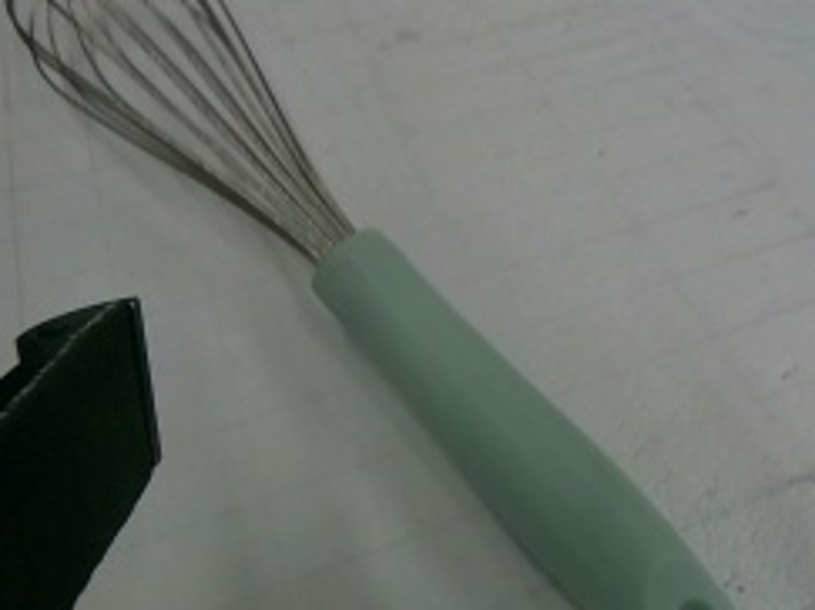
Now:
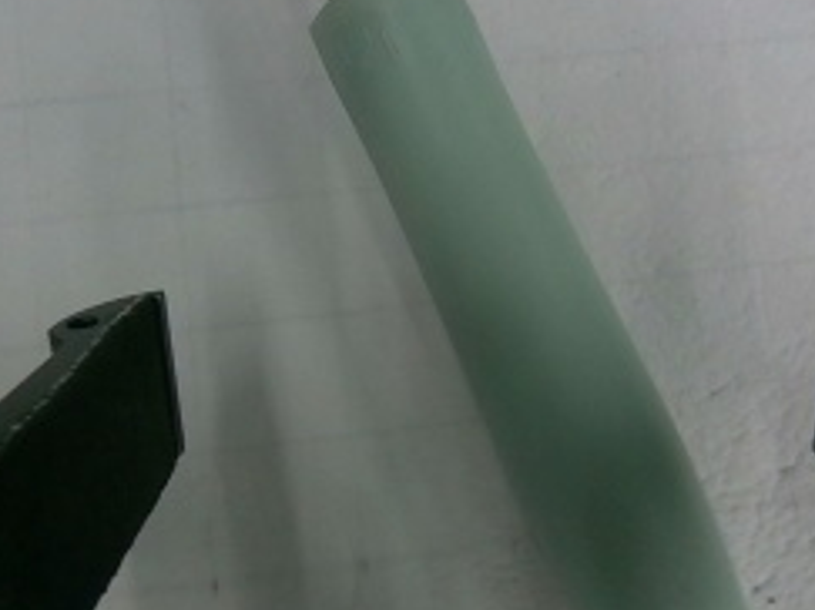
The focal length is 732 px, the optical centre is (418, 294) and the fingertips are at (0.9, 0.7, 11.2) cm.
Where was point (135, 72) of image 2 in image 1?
[201, 348]
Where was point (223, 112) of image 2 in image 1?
[261, 358]
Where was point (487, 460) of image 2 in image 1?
[495, 536]
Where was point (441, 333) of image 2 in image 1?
[438, 458]
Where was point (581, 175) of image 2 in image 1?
[502, 341]
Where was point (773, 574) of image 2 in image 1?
[733, 569]
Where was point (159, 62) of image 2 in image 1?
[215, 339]
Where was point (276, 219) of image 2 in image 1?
[310, 412]
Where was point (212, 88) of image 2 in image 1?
[252, 346]
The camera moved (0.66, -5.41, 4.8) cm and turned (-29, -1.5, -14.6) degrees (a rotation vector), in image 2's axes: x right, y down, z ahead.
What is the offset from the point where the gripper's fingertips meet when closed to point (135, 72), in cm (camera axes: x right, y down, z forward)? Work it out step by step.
In image 1: (201, 348)
Lens distortion: small
With the camera's turn undone = (201, 348) rotated by (29, 1.5, 14.6) degrees = (242, -103)
Shift in y = -103 − 72 = -175 px
Pixels from centre = -103 − 294 = -397 px
Depth = (focal length × move down − pixels from centre × move ahead) ÷ shift = (732 × (-5.41) − (-397) × 4.8) ÷ (-175) = (-3960.12 − (-1905.6)) ÷ (-175) = -2054.52 ÷ (-175) = 11.7 cm
Right of the camera = (x − centre x) × depth ÷ focal length = (135 − 418) × 11.7 ÷ 732 = -4.5 cm
Down from the camera = (y − centre y) × depth ÷ focal length = (72 − 294) × 11.7 ÷ 732 = -3.5 cm
From the fingertips = (right, down, depth) − fingertips = (-4.5, -3.5, 11.7) − (0.9, 0.7, 11.2) = (-5.4, -4.2, 0.5) cm
Between the fingers? no
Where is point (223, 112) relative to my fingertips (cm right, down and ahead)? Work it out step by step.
In image 1: (261, 358)
Lens distortion: small
With the camera's turn undone = (261, 358) rotated by (29, 1.5, 14.6) degrees = (305, -73)
Shift in y = -73 − 112 = -185 px
Pixels from centre = -73 − 294 = -367 px
Depth = (focal length × move down − pixels from centre × move ahead) ÷ shift = (732 × (-5.41) − (-367) × 4.8) ÷ (-185) = (-3960.12 − (-1761.6)) ÷ (-185) = -2198.52 ÷ (-185) = 11.9 cm
Right of the camera = (x − centre x) × depth ÷ focal length = (223 − 418) × 11.9 ÷ 732 = -3.2 cm
Down from the camera = (y − centre y) × depth ÷ focal length = (112 − 294) × 11.9 ÷ 732 = -3.0 cm
From the fingertips = (right, down, depth) − fingertips = (-3.2, -3.0, 11.9) − (0.9, 0.7, 11.2) = (-4.1, -3.7, 0.7) cm
Between the fingers? no
